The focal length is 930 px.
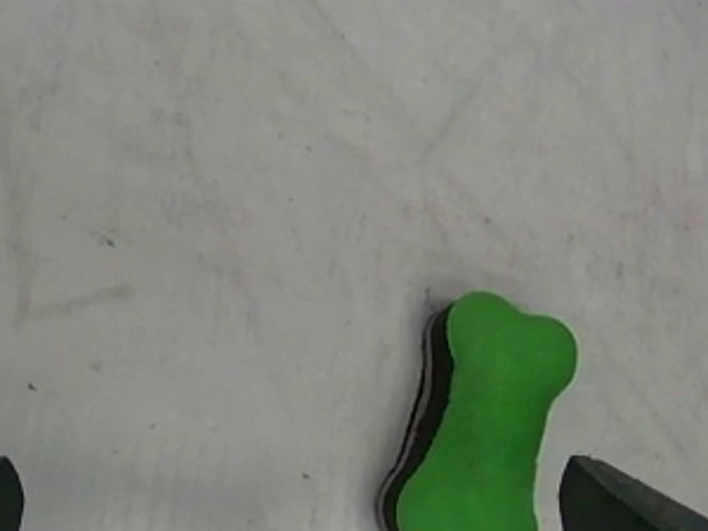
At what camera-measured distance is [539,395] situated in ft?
0.812

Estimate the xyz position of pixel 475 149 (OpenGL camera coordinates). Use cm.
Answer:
(3.5, 3.3, -28.1)

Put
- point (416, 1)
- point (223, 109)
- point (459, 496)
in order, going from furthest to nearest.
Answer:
point (416, 1)
point (223, 109)
point (459, 496)

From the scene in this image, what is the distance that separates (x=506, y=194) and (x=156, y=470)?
0.426 ft

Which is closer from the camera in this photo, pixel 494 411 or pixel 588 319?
pixel 494 411

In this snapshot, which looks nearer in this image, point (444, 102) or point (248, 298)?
point (248, 298)

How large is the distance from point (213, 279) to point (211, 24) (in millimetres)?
72

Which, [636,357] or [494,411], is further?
[636,357]

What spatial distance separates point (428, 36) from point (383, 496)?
0.445 feet

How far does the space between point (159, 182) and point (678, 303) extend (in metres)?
0.161

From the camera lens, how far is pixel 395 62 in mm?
279

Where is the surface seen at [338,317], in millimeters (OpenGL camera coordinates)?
(-4, -14, -255)

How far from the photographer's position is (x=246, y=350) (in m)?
0.244

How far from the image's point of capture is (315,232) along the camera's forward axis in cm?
25.9

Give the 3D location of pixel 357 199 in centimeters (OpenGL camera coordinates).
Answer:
(0.1, 1.8, -26.5)

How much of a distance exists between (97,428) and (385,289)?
3.45 inches

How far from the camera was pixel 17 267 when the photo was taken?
231 millimetres

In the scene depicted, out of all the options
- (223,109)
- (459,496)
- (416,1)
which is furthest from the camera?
(416,1)

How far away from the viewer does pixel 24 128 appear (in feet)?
0.789

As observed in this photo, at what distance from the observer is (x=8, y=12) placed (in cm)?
24.7

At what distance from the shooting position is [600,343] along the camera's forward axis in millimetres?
278

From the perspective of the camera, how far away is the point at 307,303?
25.3cm

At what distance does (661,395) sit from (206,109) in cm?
15.7
